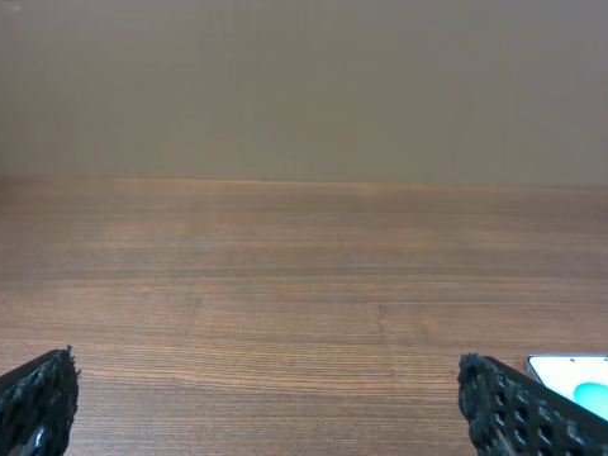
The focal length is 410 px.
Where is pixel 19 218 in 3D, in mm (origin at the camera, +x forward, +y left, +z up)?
(507, 370, 12)

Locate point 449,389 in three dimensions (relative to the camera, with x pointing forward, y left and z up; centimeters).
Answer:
(30.8, -10.6, -11.9)

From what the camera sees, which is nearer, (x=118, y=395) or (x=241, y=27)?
(x=118, y=395)

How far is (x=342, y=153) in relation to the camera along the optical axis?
61.6cm

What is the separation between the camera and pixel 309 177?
2.079 feet

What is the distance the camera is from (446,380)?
0.315 metres

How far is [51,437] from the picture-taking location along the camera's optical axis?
0.268 ft

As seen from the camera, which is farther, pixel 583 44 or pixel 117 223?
pixel 583 44

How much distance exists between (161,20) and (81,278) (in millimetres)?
344

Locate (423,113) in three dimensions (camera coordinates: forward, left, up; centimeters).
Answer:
(58.7, -16.6, 16.1)

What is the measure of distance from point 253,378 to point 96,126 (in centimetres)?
47.1

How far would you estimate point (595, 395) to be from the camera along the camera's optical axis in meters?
0.302

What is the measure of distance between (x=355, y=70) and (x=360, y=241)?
23.7cm

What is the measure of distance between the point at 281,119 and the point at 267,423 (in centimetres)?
42.6

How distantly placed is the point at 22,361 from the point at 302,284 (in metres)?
0.248

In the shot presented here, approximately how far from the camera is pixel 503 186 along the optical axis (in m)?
0.636

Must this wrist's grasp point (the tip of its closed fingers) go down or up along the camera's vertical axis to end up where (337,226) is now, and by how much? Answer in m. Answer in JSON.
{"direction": "up", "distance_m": 0.036}

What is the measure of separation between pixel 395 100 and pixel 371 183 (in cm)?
12.4

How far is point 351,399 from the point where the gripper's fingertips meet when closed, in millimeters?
223

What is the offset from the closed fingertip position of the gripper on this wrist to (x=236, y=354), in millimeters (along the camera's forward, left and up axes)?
(233, 48, -67)

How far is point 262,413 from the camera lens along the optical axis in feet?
0.924

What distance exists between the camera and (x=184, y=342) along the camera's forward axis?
334 mm

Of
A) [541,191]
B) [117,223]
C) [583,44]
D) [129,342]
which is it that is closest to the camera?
[129,342]

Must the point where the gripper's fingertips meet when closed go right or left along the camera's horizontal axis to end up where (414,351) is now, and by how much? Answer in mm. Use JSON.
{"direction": "right", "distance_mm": 97}

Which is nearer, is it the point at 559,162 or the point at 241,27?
the point at 241,27

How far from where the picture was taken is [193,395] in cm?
29.0

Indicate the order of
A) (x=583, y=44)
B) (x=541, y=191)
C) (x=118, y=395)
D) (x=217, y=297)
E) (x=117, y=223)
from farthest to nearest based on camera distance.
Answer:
(x=541, y=191), (x=583, y=44), (x=117, y=223), (x=217, y=297), (x=118, y=395)
